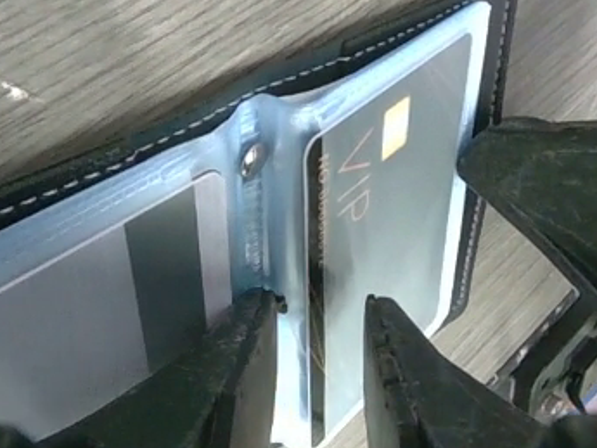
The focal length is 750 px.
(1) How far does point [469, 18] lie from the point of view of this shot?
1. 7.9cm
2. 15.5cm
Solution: 2
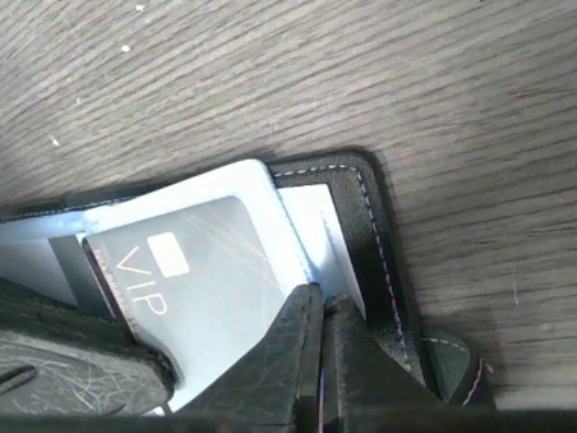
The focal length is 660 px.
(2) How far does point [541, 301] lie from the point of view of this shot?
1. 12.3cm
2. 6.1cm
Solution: 1
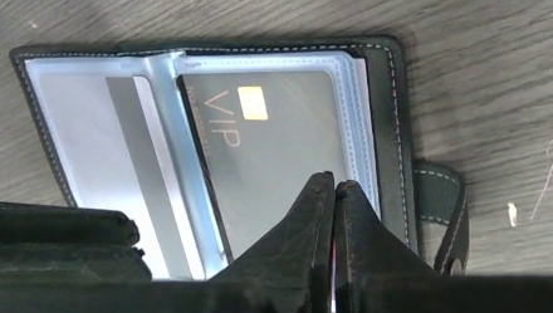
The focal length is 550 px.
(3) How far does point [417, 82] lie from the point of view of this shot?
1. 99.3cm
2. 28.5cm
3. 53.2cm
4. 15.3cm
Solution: 4
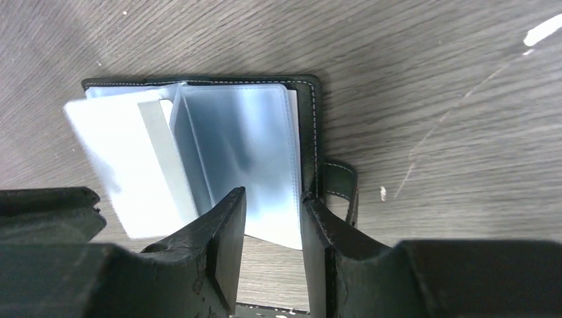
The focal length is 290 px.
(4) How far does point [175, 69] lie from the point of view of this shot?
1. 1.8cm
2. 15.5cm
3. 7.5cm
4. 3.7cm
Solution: 2
